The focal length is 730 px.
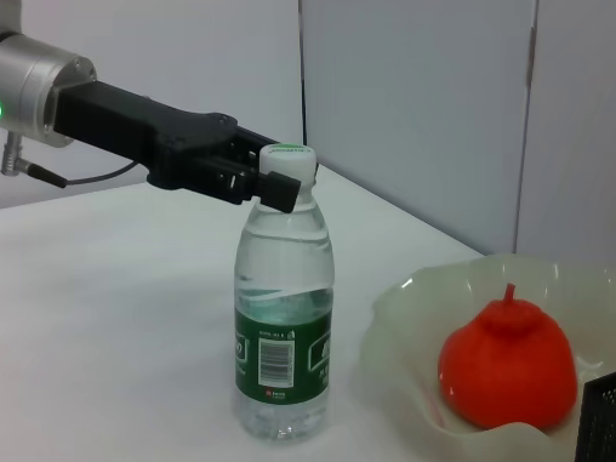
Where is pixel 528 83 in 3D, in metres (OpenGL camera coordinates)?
(0.180, 0.121, -0.598)

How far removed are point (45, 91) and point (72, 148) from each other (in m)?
0.46

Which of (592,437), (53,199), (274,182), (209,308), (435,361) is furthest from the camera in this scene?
(53,199)

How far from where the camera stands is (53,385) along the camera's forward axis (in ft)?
1.71

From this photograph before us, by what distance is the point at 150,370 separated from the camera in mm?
536

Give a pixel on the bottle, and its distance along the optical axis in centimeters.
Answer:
(284,334), 43.4 centimeters

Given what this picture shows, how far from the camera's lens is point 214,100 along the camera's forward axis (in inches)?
35.72

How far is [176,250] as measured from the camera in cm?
72.1

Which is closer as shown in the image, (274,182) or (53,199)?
(274,182)

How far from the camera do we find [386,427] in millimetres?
473

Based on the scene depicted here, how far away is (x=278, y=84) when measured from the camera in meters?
0.94

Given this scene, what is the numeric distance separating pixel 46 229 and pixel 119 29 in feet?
0.78

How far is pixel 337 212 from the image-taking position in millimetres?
801

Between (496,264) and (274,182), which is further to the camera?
(496,264)

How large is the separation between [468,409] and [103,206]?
51.2 centimetres

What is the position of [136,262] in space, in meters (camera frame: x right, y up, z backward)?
(-0.162, -0.030, -0.697)

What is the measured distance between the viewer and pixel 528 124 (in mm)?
609

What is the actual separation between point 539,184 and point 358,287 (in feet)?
0.58
